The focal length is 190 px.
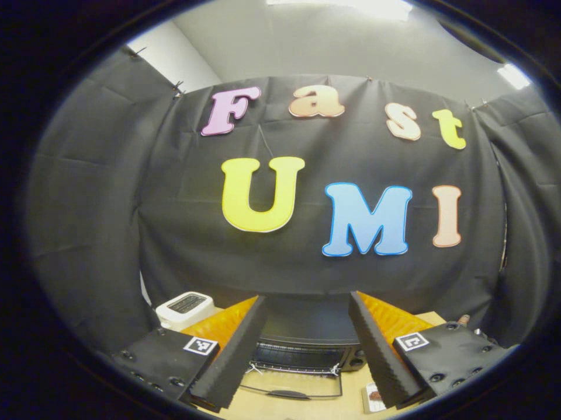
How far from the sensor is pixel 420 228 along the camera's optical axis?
0.598 meters

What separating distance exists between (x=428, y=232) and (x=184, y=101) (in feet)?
5.062

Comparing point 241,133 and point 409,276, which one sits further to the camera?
point 241,133

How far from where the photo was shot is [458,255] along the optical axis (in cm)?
53.7

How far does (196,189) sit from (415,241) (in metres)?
0.967

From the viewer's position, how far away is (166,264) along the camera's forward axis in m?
0.777

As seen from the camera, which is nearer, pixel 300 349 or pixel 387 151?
pixel 300 349

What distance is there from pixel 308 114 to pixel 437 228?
80.5 centimetres

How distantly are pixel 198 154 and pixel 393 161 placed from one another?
2.866ft

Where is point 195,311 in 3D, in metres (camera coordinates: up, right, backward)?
(-0.366, -0.288, -0.478)

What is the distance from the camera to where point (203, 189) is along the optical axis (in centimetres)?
77.6

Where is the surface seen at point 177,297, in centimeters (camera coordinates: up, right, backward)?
(-35.8, -39.2, -54.5)

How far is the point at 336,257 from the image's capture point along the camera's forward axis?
0.660 meters

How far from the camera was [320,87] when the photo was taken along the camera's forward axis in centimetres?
71.9

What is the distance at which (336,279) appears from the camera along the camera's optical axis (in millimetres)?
651

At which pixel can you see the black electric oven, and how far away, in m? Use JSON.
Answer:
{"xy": [307, 344], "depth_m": 0.321}

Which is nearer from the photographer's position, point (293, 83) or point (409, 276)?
point (409, 276)

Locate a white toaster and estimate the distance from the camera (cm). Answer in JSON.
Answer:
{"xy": [184, 307], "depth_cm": 48.8}

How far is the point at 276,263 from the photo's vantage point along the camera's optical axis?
697mm
